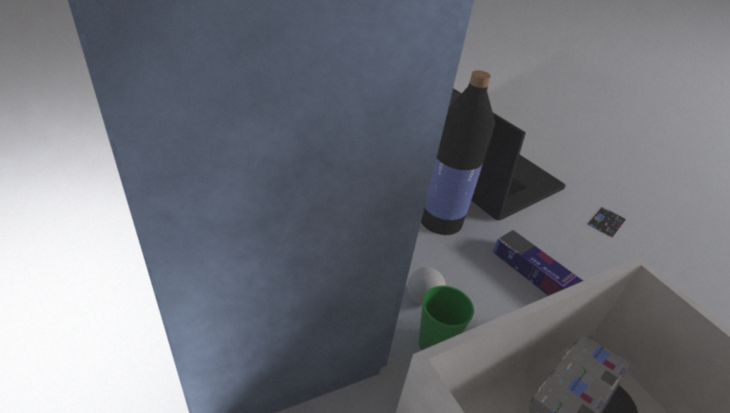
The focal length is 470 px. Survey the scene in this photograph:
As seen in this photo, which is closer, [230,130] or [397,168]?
[230,130]

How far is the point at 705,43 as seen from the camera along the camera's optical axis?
201.7cm

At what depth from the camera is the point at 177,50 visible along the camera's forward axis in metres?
0.277

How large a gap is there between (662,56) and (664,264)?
1299 millimetres

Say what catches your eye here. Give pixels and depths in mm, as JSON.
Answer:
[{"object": "cup", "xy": [445, 312], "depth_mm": 704}, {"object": "box", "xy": [533, 264], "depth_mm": 817}, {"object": "card", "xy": [606, 222], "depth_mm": 987}, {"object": "bottle", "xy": [459, 157], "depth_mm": 791}]

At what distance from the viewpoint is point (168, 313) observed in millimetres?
411

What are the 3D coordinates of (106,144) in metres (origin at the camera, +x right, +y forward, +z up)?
(-0.564, 1.019, 0.136)

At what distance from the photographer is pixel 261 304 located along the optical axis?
458 mm

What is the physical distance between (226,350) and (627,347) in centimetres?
58.0

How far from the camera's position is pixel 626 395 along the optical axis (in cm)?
63.8

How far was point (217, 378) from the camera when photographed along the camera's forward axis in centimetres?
50.5

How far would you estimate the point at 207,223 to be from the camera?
1.205 ft

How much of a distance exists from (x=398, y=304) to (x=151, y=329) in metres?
0.374

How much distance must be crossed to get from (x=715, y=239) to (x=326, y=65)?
1.020 metres

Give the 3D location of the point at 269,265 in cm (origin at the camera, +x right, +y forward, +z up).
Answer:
(-8.8, 42.8, -5.4)

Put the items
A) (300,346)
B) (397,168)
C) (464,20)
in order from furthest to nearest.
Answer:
(300,346)
(397,168)
(464,20)

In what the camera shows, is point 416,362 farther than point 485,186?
No

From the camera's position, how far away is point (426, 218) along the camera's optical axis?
2.964 ft
